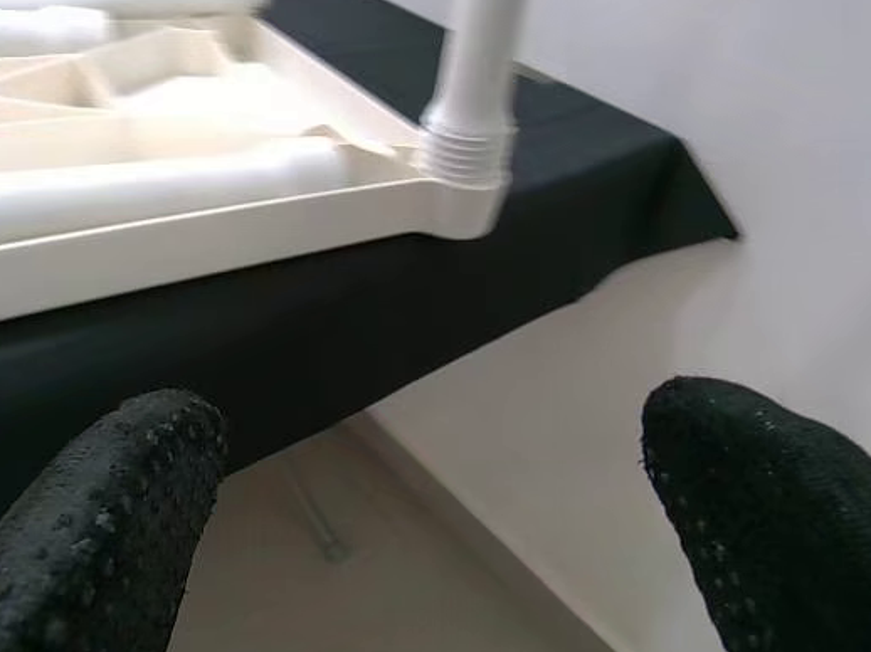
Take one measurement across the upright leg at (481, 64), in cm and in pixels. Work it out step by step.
Actual span ≈ 4.1 cm
Opposite edges: (442, 60), (515, 69)
Span in the image = √((515 − 442)² + (69 − 60)²) = 74 px
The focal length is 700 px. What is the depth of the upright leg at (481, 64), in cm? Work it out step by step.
Distance = focal length × actual span / span in the image = 700 × 4.1 / 74 = 38.8 cm
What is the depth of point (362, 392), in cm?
39.4
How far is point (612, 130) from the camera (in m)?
0.597
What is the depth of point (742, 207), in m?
0.597
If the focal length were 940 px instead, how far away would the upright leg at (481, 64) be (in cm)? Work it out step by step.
Distance = focal length × actual span / span in the image = 940 × 4.1 / 74 = 52.1 cm
